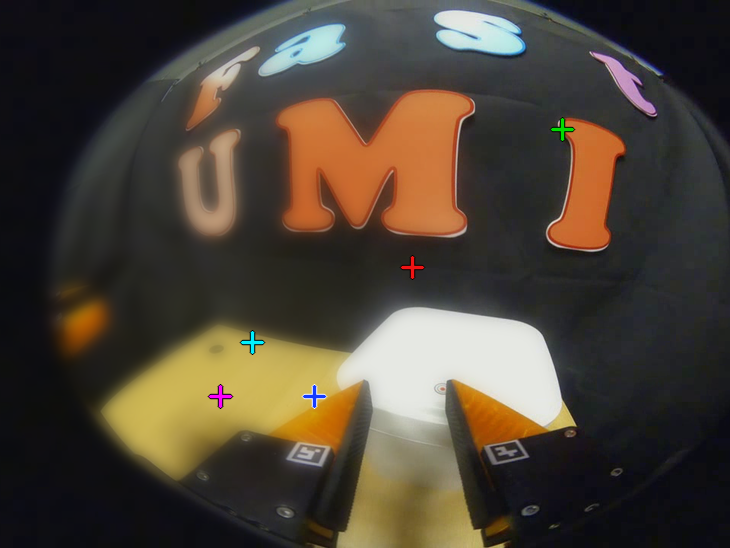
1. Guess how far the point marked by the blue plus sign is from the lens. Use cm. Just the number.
44.7
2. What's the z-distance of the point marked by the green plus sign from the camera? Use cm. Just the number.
22.8
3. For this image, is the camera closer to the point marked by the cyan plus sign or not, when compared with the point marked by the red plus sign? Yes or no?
no
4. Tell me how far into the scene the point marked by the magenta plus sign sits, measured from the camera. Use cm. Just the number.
41.4
